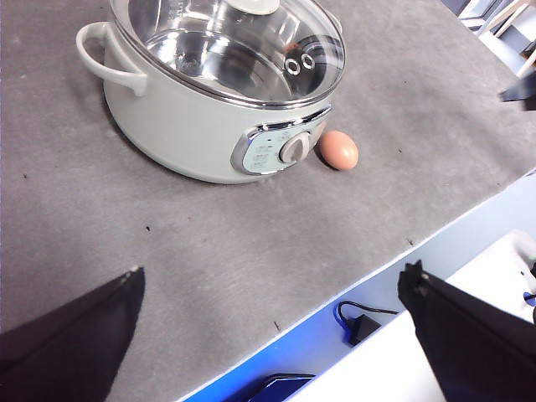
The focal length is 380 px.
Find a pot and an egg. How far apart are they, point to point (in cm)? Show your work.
Pot: at (224, 79), depth ≈ 48.3 cm
Egg: at (339, 151), depth ≈ 50.0 cm
Gap in the image plane ≈ 17.4 cm
Depth gap = 50.0 - 48.3 = 1.7 cm
Distance = √(gap in the image plane² + depth gap²) = √(17.4² + 1.7²) = 17.5 cm
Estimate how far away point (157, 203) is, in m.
0.401
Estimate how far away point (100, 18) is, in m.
0.521
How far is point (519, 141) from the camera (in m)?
0.725
